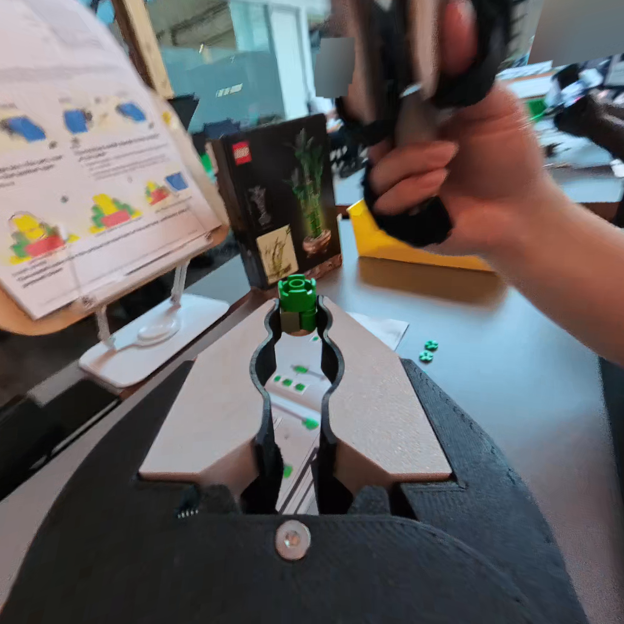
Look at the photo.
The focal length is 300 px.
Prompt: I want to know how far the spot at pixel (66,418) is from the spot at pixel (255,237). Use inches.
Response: 14.4

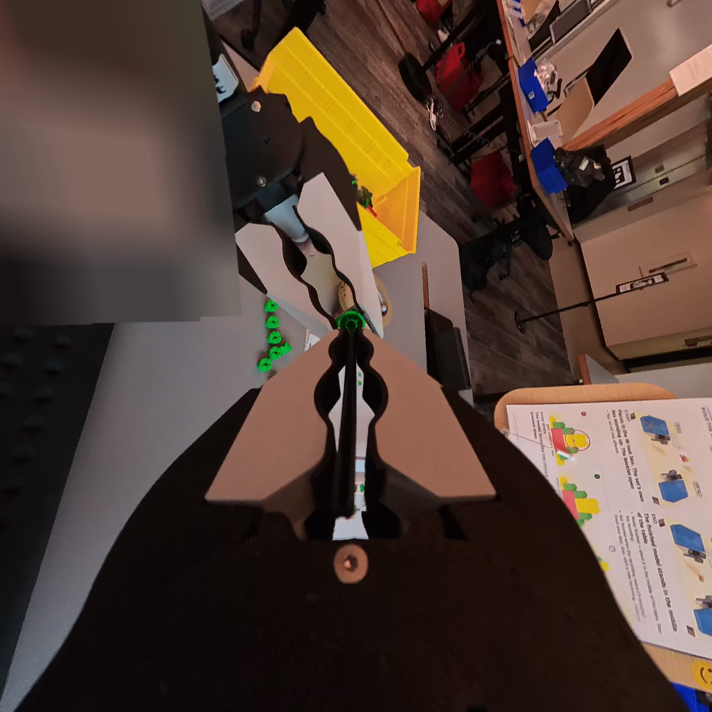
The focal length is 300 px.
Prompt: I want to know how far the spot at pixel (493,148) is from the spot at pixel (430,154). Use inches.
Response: 51.4

